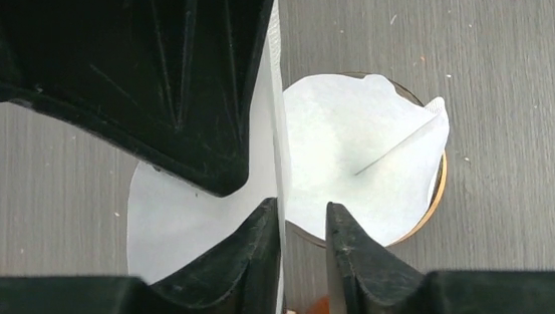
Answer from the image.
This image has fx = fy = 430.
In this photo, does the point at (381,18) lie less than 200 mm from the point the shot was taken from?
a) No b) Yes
a) No
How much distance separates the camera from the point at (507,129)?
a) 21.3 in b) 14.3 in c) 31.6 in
b) 14.3 in
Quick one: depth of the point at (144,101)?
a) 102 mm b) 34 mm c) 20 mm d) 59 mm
a) 102 mm
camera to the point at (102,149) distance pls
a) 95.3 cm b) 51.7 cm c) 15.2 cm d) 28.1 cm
b) 51.7 cm
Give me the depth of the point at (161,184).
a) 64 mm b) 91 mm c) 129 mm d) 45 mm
c) 129 mm
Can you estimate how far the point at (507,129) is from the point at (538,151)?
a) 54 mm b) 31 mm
b) 31 mm
